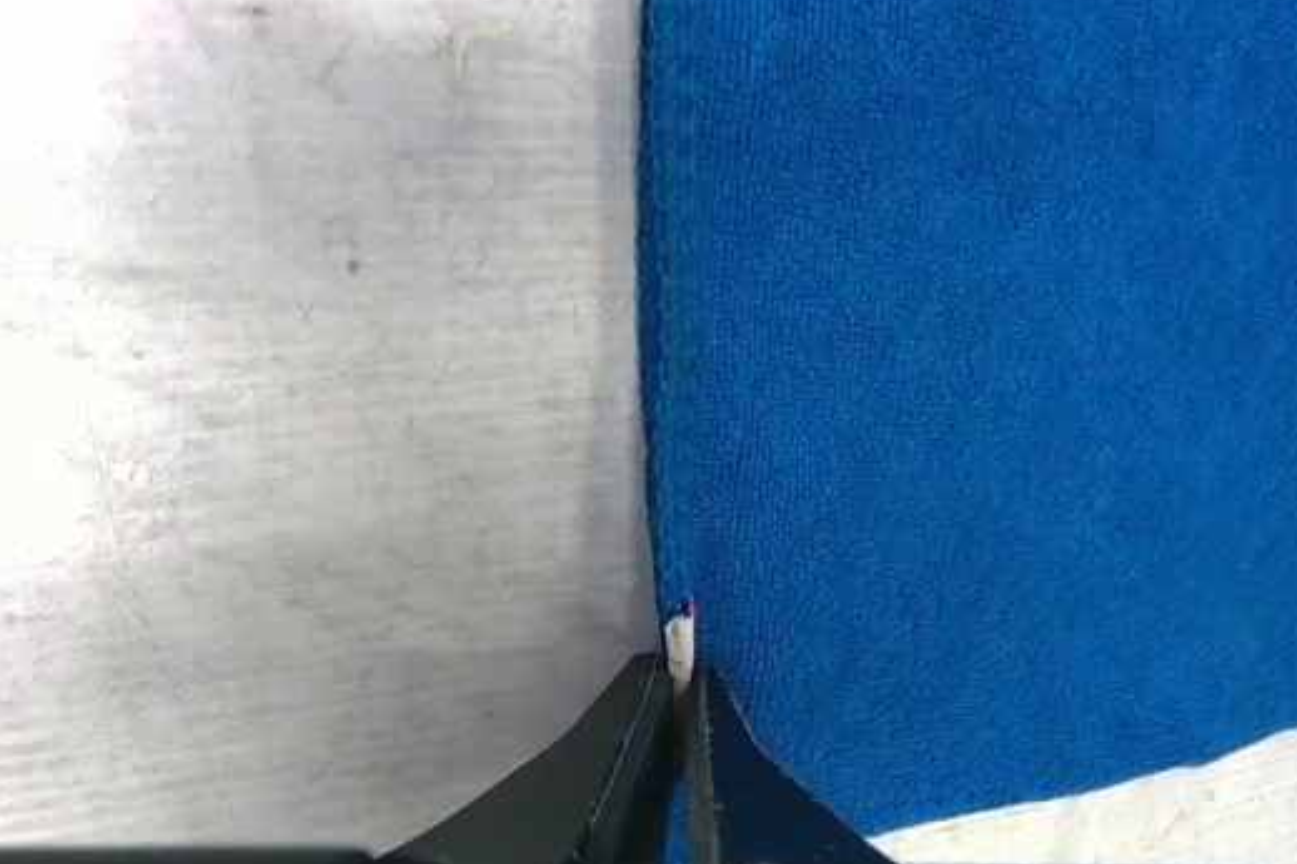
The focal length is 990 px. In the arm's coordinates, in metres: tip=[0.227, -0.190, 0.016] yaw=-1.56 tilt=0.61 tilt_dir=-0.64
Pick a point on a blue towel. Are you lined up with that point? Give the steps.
Blue towel: at (1077, 291)
Going straight down, the gripper lands at: (665, 672)
Error right in the image ≈ 0.067 m
Error up in the image ≈ 0.055 m
Image right, in the arm's axes = (cos(yaw), sin(yaw)) = (cos(-1.56), sin(-1.56)) = (0.011, -1.000)
Image up, in the arm's axes = (-sin(yaw), cos(yaw)) = (1.000, 0.011)
Move = error right × image right + error up × image up = 0.067 × (0.011, -1.000) + 0.055 × (1.000, 0.011) = (0.056, -0.066) m
Goal = tip + move = (0.227, -0.190) + (0.056, -0.066) = (0.283, -0.256) m
Distance to move = √(0.056² + (-0.066)²) = 0.087 m
Lined up (within 0.02 m)? 0.087 ≥ 0.02, so no
